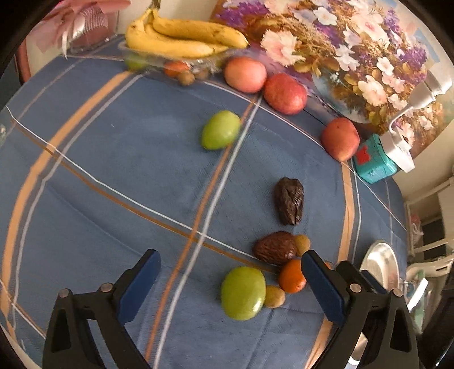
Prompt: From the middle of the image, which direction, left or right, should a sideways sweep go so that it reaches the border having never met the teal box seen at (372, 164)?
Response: Left

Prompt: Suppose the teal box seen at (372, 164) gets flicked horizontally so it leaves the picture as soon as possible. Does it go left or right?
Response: Right

